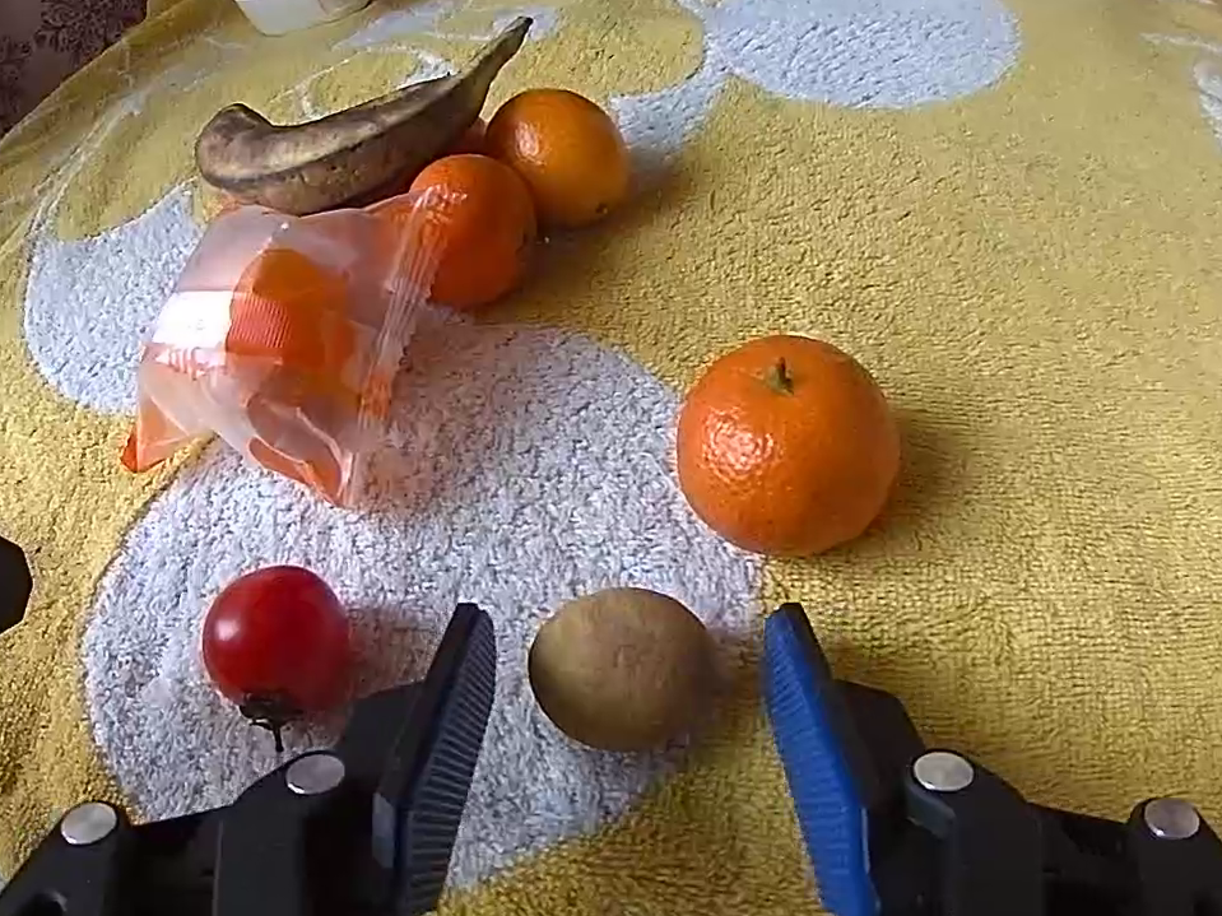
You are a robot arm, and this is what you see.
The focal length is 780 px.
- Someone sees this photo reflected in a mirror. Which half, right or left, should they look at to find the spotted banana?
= right
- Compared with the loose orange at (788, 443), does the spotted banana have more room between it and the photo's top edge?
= no
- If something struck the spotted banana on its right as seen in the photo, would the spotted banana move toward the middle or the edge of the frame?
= the edge
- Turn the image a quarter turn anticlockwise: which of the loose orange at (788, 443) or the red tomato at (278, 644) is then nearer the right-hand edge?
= the red tomato
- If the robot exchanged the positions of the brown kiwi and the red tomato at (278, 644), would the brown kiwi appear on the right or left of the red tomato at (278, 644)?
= left
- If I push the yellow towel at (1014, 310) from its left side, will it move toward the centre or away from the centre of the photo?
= away from the centre
